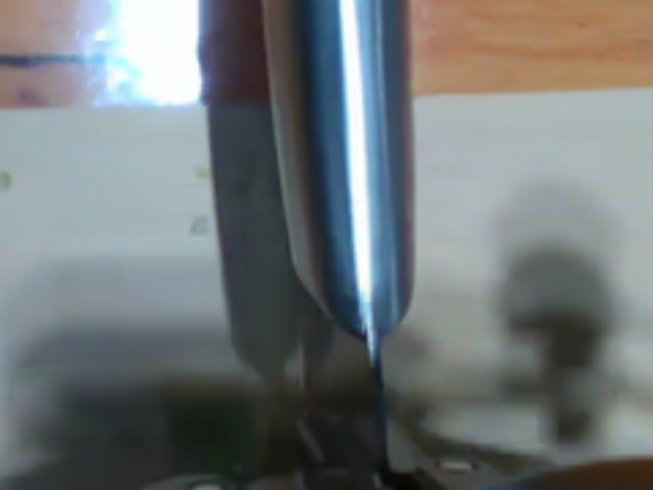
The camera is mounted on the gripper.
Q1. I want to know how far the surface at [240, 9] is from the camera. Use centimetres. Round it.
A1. 29

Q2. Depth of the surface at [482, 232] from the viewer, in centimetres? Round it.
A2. 28

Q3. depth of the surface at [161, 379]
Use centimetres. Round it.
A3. 27

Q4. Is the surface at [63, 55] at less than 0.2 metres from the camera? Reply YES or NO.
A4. NO

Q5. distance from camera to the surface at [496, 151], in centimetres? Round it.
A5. 28

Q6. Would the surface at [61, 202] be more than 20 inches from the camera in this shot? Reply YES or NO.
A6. NO

